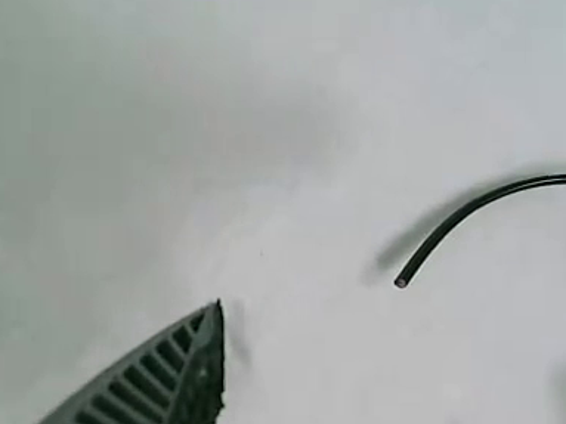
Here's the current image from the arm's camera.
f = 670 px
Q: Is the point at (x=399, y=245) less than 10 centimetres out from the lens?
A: no
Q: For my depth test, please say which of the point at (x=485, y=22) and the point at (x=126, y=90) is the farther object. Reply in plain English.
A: Ranking the point at (x=485, y=22) and the point at (x=126, y=90) by depth, the farther comes out as the point at (x=485, y=22).
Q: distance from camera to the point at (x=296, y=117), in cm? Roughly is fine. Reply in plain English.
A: Measured from the camera, the point at (x=296, y=117) is 21 centimetres away.
